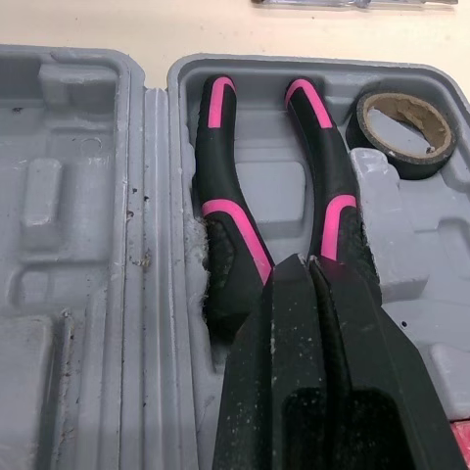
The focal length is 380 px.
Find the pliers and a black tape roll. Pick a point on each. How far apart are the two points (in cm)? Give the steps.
Pliers: at (329, 389), depth ≈ 5.9 cm
Black tape roll: at (405, 108), depth ≈ 16.1 cm
Offset across the image ≈ 9.1 cm
Depth offset = 16.1 − 5.9 = 10.2 cm
Straight-line distance = √(offset across the image² + depth offset²) = √(9.1² + 10.2²) = 13.7 cm
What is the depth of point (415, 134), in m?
0.155
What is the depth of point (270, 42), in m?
0.188
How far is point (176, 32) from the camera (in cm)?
18.1
